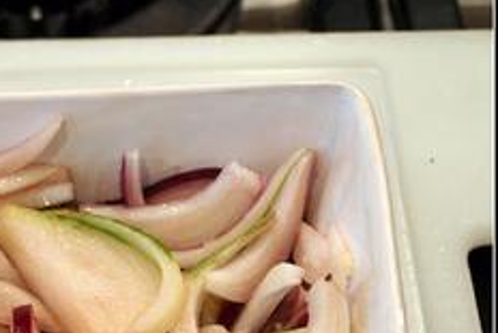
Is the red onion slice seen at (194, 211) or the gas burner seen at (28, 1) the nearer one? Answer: That's the red onion slice.
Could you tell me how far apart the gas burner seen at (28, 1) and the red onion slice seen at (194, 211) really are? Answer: Close to 14.5 cm.
